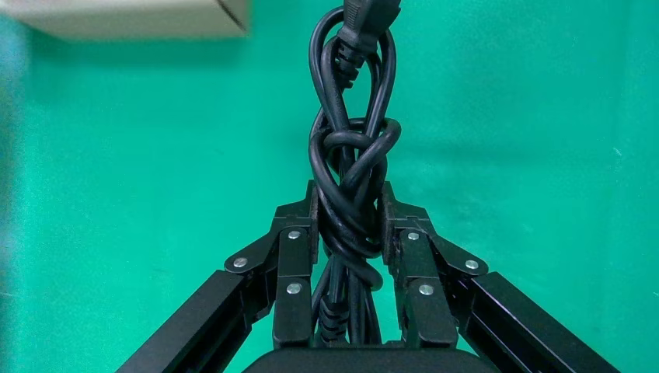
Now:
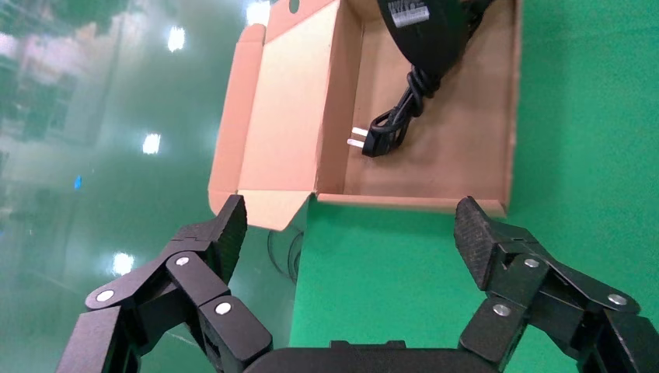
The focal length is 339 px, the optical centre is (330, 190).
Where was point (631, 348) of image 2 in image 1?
on the gripper
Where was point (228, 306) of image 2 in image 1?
on the gripper
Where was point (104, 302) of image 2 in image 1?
on the gripper
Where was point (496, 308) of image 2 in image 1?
on the gripper
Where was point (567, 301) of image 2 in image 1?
on the gripper
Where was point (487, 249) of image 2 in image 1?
on the gripper
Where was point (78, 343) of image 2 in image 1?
on the gripper
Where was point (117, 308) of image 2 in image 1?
on the gripper
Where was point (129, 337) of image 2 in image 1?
on the gripper
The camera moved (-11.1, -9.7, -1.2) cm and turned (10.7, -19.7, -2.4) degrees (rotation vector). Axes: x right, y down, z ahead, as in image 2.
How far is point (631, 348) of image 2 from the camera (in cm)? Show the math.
Match in image 1: it moves with the camera, so can't triangulate
Estimated depth: about 7.7 cm
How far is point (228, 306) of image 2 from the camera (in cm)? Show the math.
Match in image 1: it moves with the camera, so can't triangulate
Estimated depth: about 8.7 cm
